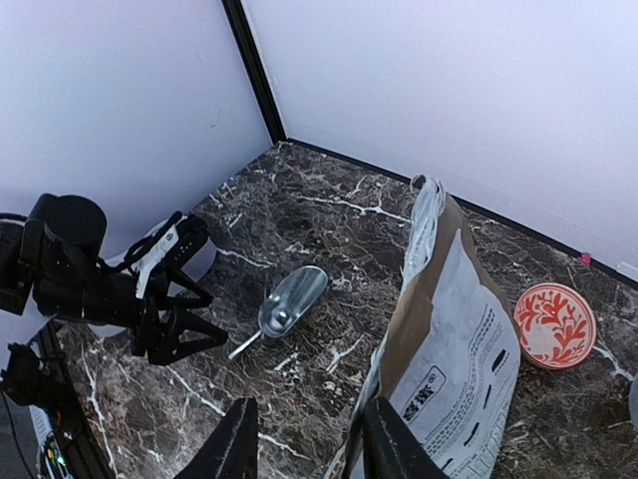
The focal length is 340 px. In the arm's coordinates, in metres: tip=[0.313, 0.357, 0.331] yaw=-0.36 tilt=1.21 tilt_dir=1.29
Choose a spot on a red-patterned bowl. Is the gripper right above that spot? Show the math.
Red-patterned bowl: pixel (554, 318)
Spot straight below the gripper: (372, 475)
Offset right in the picture ≈ 0.263 m
Offset up in the picture ≈ 0.148 m
Picture right, in the arm's axes = (cos(yaw), sin(yaw)) = (cos(-0.36), sin(-0.36)) = (0.936, -0.352)
Picture up, in the arm's axes = (-sin(yaw), cos(yaw)) = (0.352, 0.936)
Move = offset right × picture right + offset up × picture up = 0.263 × (0.936, -0.352) + 0.148 × (0.352, 0.936) = (0.298, 0.046) m
Goal = tip + move = (0.313, 0.357) + (0.298, 0.046) = (0.611, 0.403) m
Distance to move = √(0.298² + 0.046²) = 0.302 m
Lined up (within 0.02 m)? 0.302 ≥ 0.02, so no
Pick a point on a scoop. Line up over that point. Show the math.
Scoop: pixel (297, 291)
Spot straight below the gripper: (372, 475)
Offset right in the picture ≈ -0.080 m
Offset up in the picture ≈ 0.240 m
Picture right, in the arm's axes = (cos(yaw), sin(yaw)) = (cos(-0.36), sin(-0.36)) = (0.936, -0.352)
Picture up, in the arm's axes = (-sin(yaw), cos(yaw)) = (0.352, 0.936)
Move = offset right × picture right + offset up × picture up = -0.080 × (0.936, -0.352) + 0.240 × (0.352, 0.936) = (0.010, 0.253) m
Goal = tip + move = (0.313, 0.357) + (0.010, 0.253) = (0.323, 0.610) m
Distance to move = √(0.010² + 0.253²) = 0.253 m
Lined up already (within 0.02 m)? 0.253 ≥ 0.02, so no
